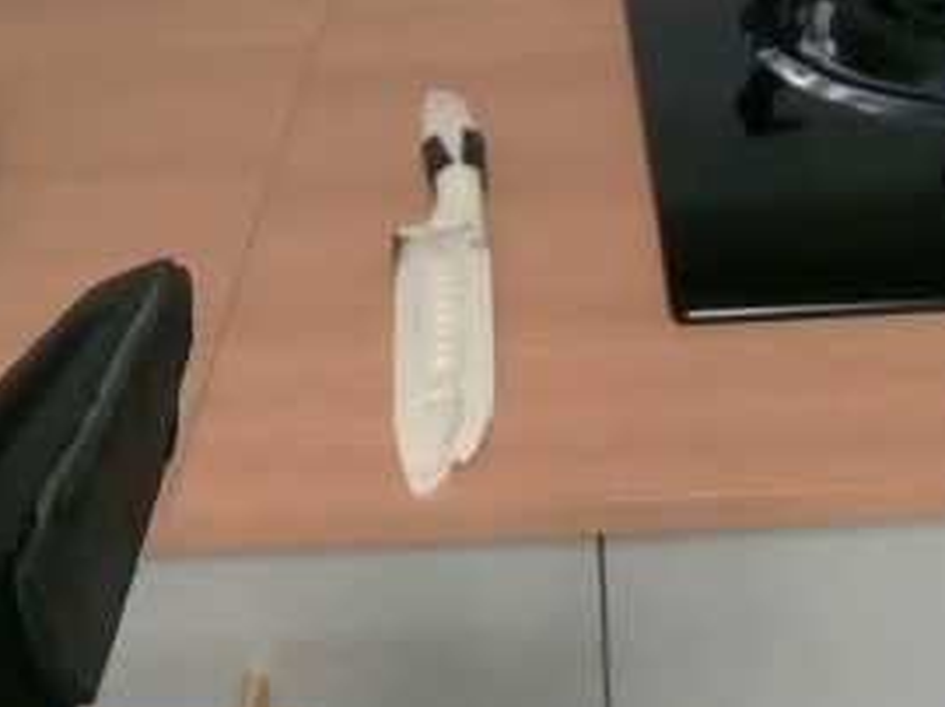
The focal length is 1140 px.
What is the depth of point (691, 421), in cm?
41.5
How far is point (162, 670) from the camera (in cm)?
48.4
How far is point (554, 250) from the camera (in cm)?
48.5
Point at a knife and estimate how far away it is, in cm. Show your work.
Position in the image: (446, 320)
Opposite edges: (393, 294), (491, 294)
Size in the image = 491 - 393 = 98 px
Physical size ≈ 3.9 cm
Depth = focal length × physical size / size in the image = 1140 × 3.9 / 98 = 45.4 cm
